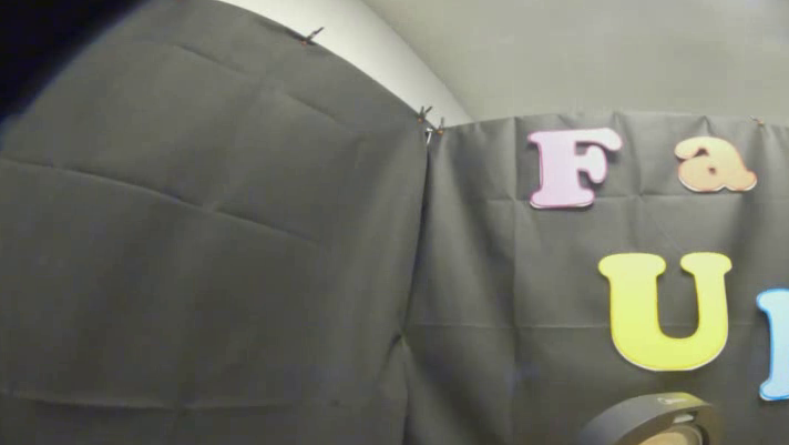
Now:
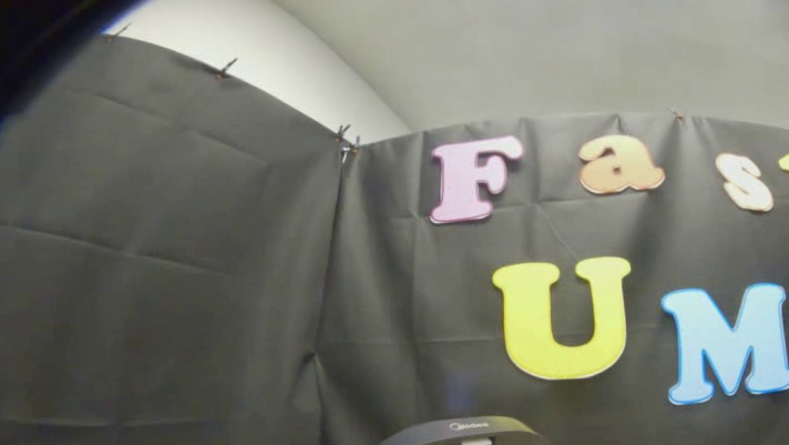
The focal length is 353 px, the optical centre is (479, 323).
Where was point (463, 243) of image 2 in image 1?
[565, 230]
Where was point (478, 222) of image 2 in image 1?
[580, 210]
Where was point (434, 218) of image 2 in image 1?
[535, 202]
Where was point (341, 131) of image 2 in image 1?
[424, 112]
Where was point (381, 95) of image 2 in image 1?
[447, 84]
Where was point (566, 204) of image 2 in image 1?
[667, 199]
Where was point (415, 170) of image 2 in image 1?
[509, 154]
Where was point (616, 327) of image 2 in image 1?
[719, 322]
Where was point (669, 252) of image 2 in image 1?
[761, 252]
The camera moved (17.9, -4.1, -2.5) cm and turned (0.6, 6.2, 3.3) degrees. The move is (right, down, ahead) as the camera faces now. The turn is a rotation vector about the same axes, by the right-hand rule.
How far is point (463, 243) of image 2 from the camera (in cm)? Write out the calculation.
Match in image 1: (565, 230)
Lens distortion: too large to triangulate
Estimated depth ≈ 103.1 cm
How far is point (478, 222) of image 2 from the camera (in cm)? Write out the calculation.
Match in image 1: (580, 210)
Lens distortion: too large to triangulate
Estimated depth ≈ 103.7 cm
